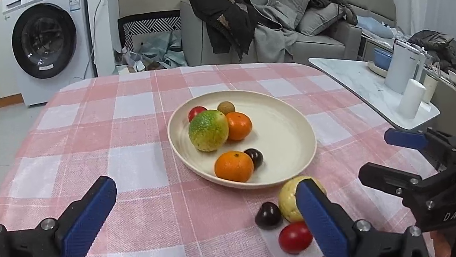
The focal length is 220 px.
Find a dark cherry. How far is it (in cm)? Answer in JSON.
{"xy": [268, 217], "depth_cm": 17.4}
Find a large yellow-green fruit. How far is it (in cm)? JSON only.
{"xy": [208, 131], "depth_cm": 24.1}
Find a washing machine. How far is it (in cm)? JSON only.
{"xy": [45, 12], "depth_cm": 88.1}
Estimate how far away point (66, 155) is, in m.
0.252
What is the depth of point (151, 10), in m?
1.597
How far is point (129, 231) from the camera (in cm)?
17.6
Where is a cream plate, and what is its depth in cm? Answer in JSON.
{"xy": [283, 135], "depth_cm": 29.8}
